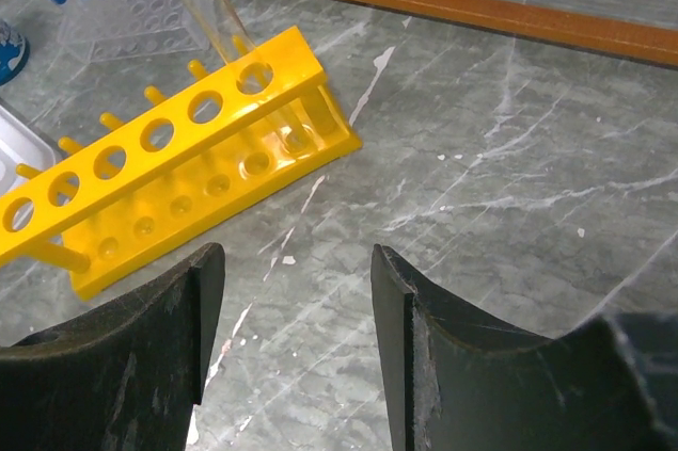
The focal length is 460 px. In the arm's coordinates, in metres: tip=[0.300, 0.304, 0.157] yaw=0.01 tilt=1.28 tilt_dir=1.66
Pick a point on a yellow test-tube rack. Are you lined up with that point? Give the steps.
Yellow test-tube rack: pixel (107, 200)
Spot straight below the gripper: (372, 322)
Error right in the image ~ -0.132 m
Error up in the image ~ 0.058 m
Image right, in the arm's axes = (cos(yaw), sin(yaw)) = (cos(0.01), sin(0.01)) = (1.000, 0.010)
Image up, in the arm's axes = (-sin(yaw), cos(yaw)) = (-0.010, 1.000)
Move = error right * image right + error up * image up = -0.132 * (1.000, 0.010) + 0.058 * (-0.010, 1.000) = (-0.133, 0.057) m
New position = tip + move = (0.300, 0.304) + (-0.133, 0.057) = (0.167, 0.361) m
Length of the move = sqrt((-0.133)**2 + 0.057**2) = 0.145 m
Lined up (within 0.02 m)? 0.145 >= 0.02, so no
